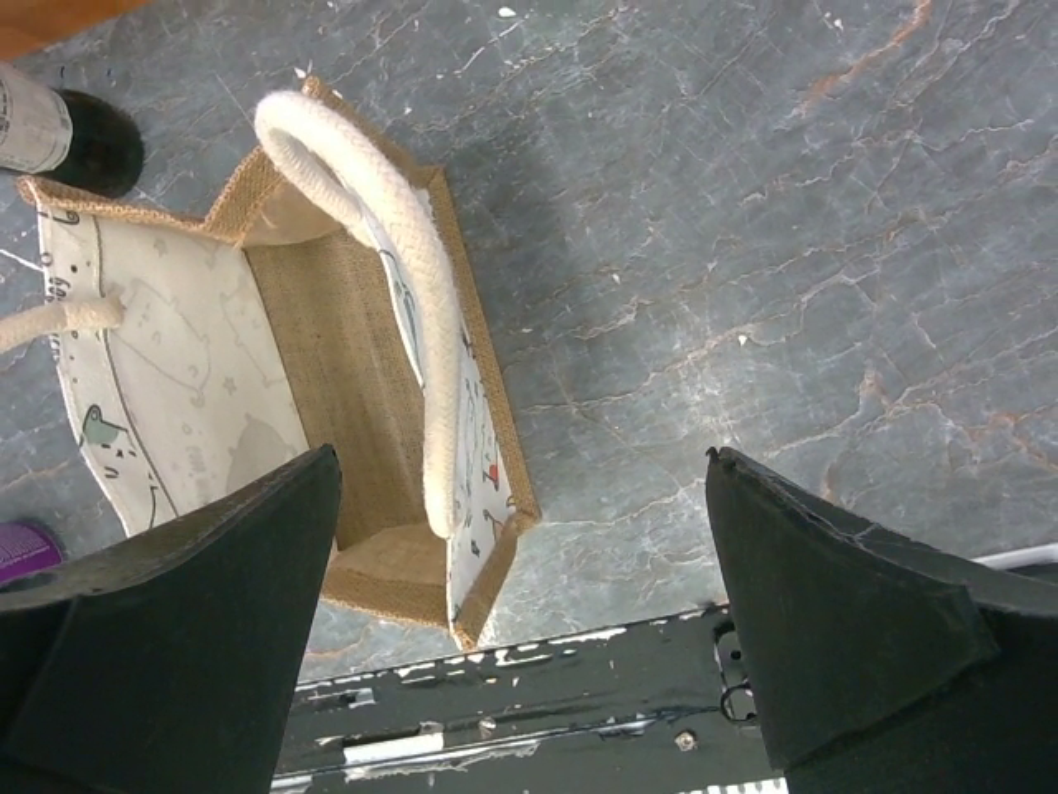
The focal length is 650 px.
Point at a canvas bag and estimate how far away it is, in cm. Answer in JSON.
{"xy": [273, 326], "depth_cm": 39.6}
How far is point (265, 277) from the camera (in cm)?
39.1
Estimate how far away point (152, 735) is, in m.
0.076
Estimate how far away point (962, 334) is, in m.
0.349
